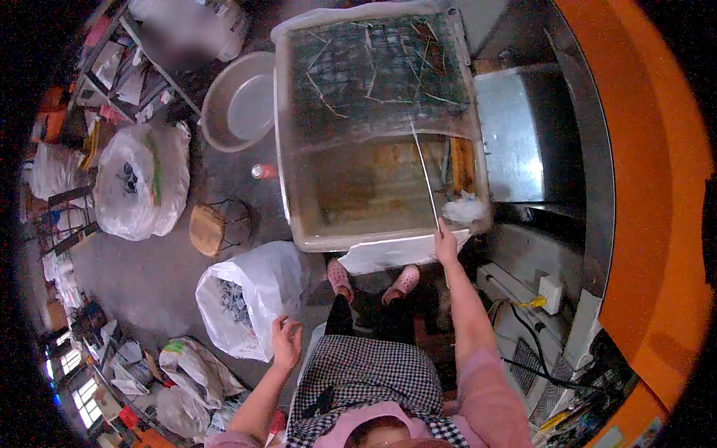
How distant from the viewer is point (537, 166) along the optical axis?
658 mm

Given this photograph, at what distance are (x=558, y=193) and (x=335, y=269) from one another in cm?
103.8

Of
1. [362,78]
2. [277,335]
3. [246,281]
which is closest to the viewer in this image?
[277,335]

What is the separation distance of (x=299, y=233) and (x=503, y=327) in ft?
2.767

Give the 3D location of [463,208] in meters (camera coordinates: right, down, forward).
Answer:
(0.367, -0.088, 0.843)

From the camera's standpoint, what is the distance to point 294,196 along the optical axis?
90.0 centimetres

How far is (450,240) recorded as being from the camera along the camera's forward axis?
0.568 metres

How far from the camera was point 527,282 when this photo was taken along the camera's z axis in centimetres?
62.0

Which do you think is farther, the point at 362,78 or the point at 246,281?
the point at 362,78

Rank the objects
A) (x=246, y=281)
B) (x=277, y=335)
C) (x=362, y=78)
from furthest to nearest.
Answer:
(x=362, y=78) → (x=246, y=281) → (x=277, y=335)

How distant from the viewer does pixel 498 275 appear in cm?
78.3

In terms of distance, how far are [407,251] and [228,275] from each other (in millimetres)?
745

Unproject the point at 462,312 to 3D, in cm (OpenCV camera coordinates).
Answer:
(19.5, 17.0, 43.4)

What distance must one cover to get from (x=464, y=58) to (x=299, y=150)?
808 millimetres

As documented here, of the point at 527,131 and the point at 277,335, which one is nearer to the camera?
the point at 277,335

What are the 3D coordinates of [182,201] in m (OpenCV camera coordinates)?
(-1.147, -0.185, 1.058)

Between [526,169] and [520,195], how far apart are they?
0.343 feet

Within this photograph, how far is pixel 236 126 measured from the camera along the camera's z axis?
102.4cm

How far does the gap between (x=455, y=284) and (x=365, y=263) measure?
23.40 inches

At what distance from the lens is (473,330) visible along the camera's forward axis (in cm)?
38.5

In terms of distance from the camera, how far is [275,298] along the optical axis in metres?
0.692

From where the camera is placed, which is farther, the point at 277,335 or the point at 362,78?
the point at 362,78

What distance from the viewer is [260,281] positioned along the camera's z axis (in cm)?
72.3
